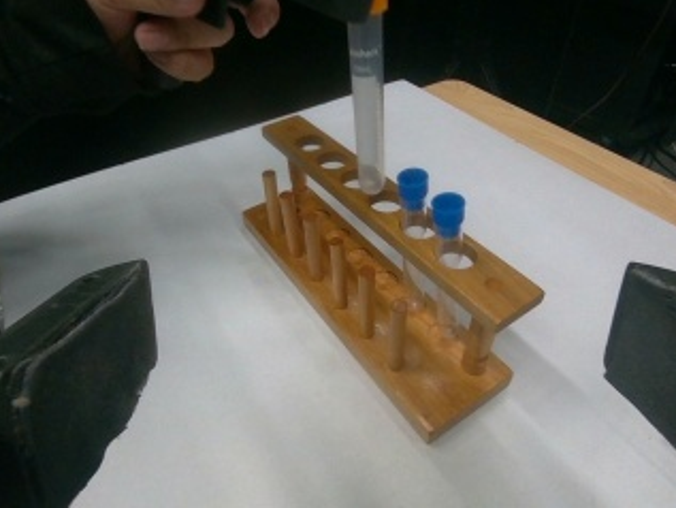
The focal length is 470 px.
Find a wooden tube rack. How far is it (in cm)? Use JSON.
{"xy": [438, 372], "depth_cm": 28.0}
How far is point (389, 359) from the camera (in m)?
0.28
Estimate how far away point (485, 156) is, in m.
0.48
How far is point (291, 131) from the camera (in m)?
0.36
